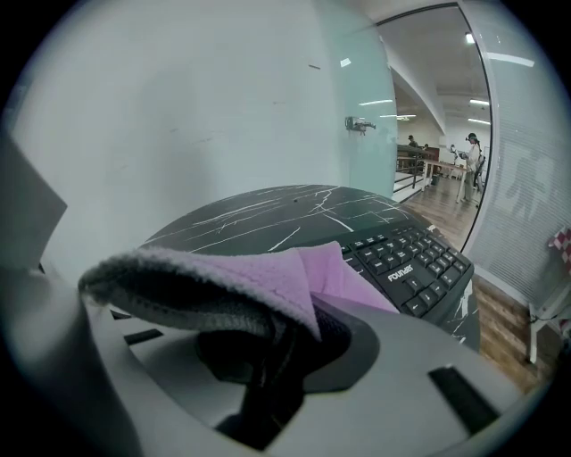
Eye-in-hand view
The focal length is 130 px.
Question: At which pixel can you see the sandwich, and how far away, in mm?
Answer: No sandwich in view, so I can't say.

Question: Which is the more distant of pixel column 320, row 143 and the keyboard?
Answer: It's pixel column 320, row 143.

Question: Pixel column 237, row 224 vs pixel column 268, row 334, which is nearer the lens?
Answer: Going with pixel column 268, row 334.

